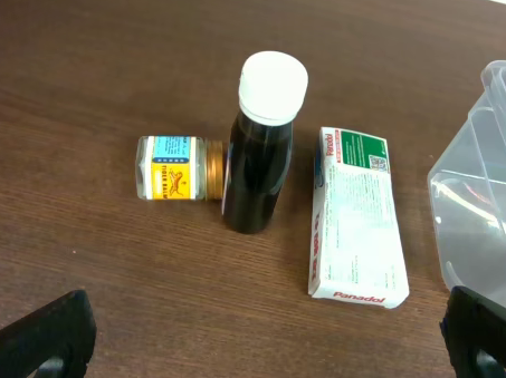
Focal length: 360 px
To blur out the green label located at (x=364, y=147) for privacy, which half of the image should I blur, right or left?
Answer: right
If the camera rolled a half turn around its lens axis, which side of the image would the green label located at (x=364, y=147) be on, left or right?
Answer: left
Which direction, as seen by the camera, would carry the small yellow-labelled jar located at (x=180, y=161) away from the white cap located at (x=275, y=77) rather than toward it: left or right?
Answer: left
